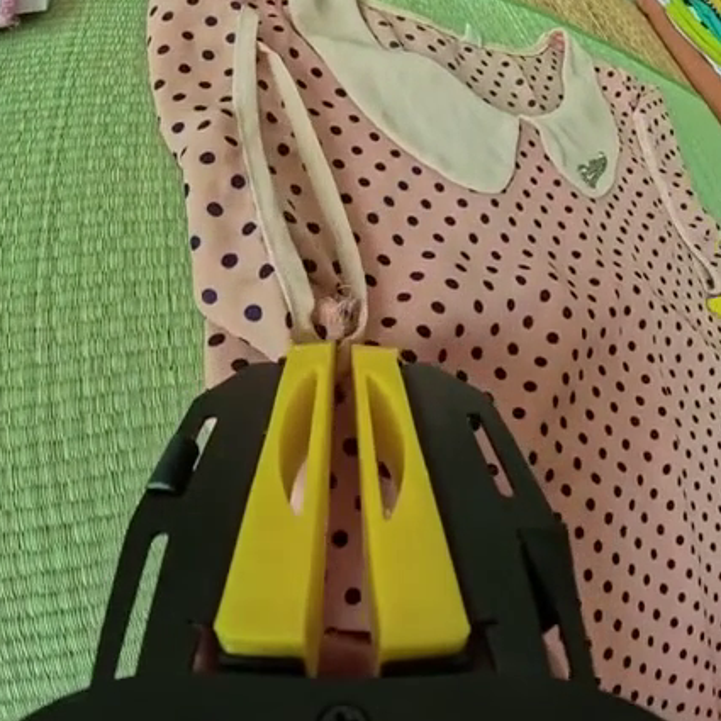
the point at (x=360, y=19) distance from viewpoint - 44 centimeters
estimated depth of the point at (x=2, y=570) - 20 centimeters
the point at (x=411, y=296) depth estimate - 35 centimeters
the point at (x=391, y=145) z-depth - 40 centimeters
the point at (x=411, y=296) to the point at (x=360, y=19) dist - 33 centimeters
